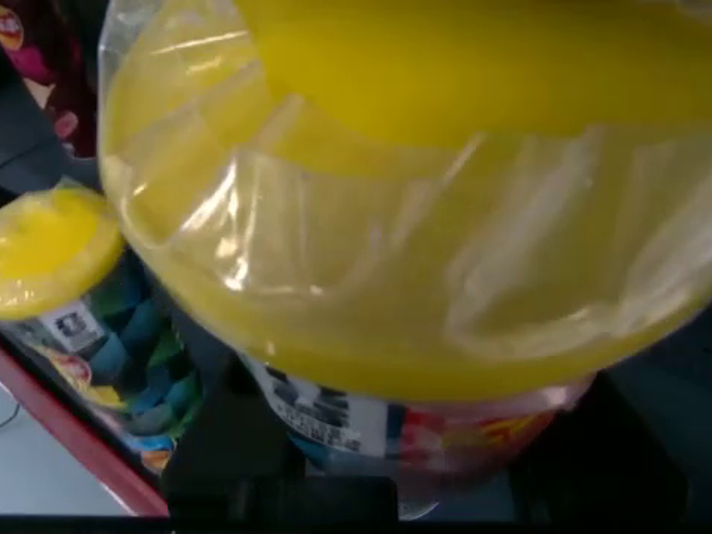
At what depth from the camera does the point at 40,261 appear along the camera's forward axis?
0.182 meters

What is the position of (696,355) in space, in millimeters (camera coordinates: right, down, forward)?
(256, 67, 364)

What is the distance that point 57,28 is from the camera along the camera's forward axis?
474mm

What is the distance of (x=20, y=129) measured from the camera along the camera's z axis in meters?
0.635

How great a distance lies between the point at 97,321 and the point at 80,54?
43.4cm

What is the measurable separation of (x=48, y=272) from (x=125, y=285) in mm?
30

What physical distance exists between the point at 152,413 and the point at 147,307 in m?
0.067

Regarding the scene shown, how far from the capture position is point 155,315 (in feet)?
0.755

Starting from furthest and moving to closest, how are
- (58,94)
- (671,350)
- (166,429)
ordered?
(58,94), (671,350), (166,429)

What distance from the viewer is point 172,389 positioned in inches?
10.20

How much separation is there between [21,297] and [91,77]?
438 mm

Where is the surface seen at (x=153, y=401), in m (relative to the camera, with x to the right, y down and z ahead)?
(-0.105, 0.070, 0.250)

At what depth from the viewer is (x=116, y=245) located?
19.2 centimetres

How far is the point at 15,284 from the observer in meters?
0.177

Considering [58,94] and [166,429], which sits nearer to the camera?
[166,429]

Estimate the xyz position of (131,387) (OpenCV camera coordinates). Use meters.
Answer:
(-0.108, 0.059, 0.233)

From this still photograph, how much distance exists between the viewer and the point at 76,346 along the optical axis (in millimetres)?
198

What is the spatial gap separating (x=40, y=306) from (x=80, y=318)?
16mm

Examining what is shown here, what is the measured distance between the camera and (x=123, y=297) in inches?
8.04

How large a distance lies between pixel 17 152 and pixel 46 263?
0.538m

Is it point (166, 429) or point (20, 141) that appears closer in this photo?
point (166, 429)

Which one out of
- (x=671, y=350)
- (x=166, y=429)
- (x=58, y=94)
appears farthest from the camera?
(x=58, y=94)
